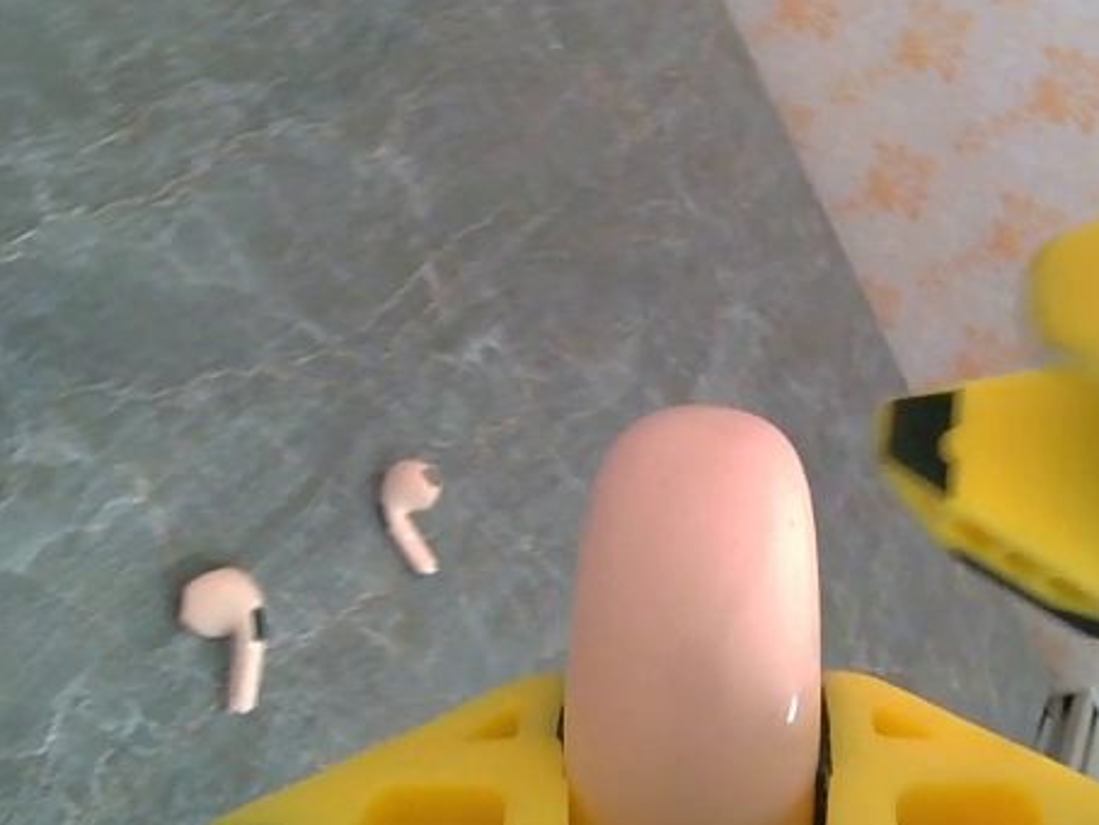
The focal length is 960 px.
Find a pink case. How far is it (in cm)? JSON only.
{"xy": [691, 622], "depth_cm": 6.8}
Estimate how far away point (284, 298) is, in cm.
27.1
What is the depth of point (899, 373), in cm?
62.4
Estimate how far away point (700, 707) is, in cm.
6.6
